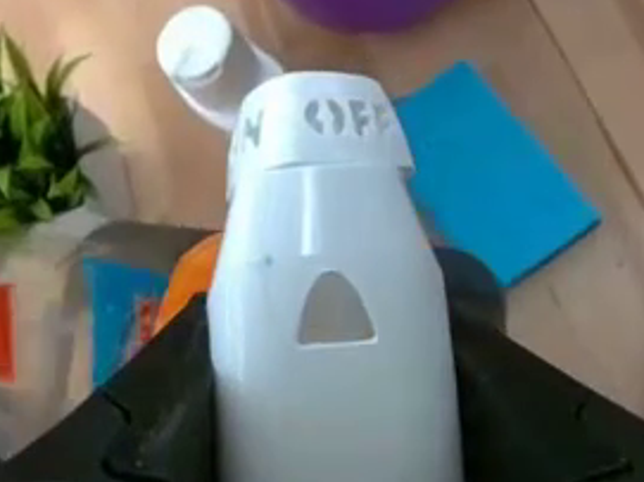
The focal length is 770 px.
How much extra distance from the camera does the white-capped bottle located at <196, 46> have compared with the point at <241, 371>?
16.2 cm
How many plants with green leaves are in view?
Just one
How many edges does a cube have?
Twelve edges
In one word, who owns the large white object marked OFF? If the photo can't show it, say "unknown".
Unknown
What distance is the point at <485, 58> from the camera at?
39.8 cm
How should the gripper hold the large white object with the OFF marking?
Firmly around its body, without squeezing too hard
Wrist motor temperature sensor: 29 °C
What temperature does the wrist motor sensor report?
The wrist motor sensor reports 29 °C.
